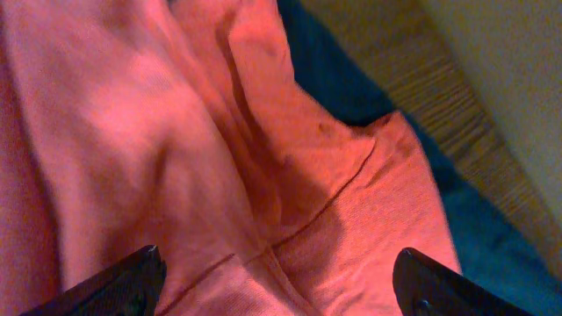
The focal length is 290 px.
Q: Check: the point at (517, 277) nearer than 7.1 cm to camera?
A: No
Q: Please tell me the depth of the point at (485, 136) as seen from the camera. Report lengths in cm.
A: Roughly 17.9 cm.
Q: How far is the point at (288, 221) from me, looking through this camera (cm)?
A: It's 14.1 cm away.
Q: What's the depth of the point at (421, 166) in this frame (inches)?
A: It's about 6.2 in away.
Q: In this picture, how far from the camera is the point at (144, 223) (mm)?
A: 124 mm, roughly.
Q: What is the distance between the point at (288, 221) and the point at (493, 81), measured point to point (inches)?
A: Roughly 6.2 in.
